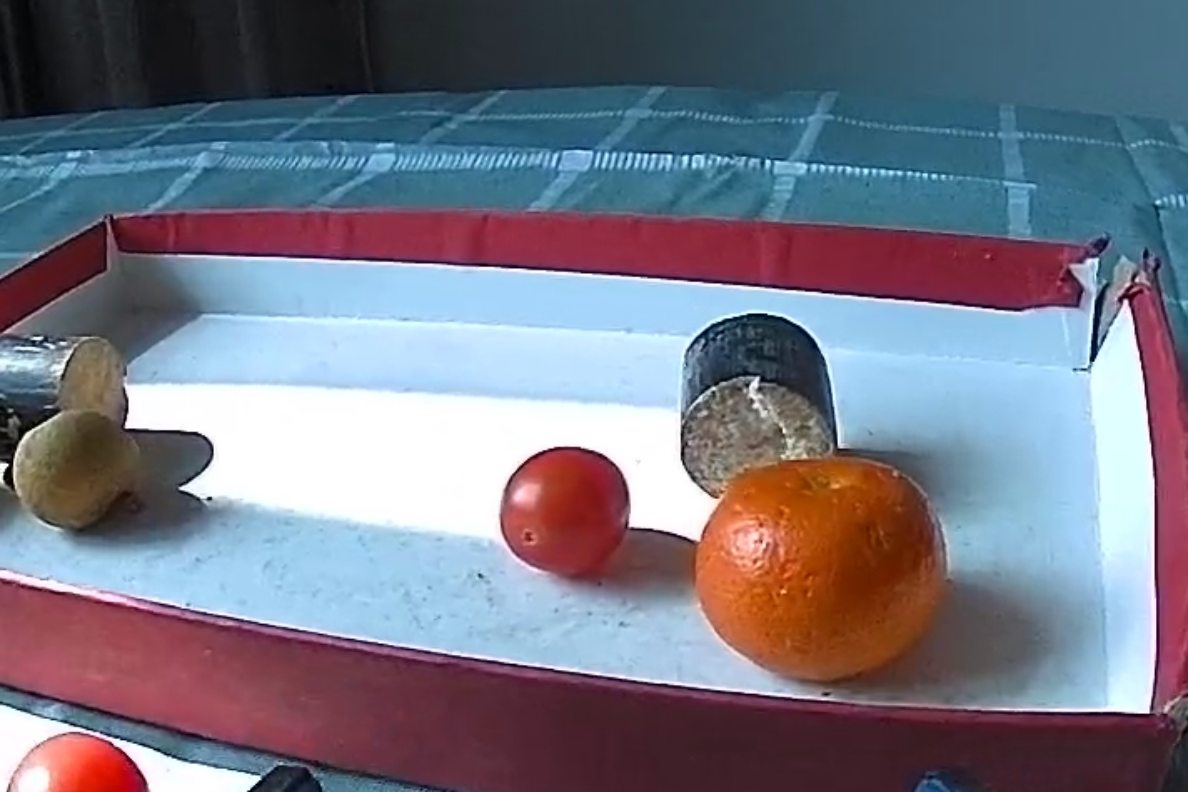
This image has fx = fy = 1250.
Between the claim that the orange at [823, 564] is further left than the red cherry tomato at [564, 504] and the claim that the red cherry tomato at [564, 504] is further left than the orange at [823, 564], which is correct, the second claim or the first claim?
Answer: The second claim.
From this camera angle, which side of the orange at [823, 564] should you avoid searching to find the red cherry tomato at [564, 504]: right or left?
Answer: Right.
